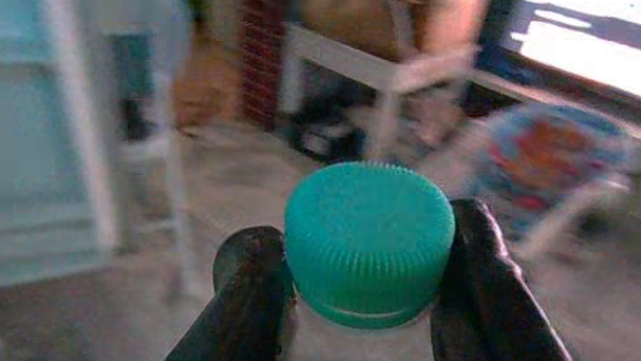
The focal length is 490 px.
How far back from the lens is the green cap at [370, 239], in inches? about 3.0 inches
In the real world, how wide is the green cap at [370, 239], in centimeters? about 2.7 centimeters
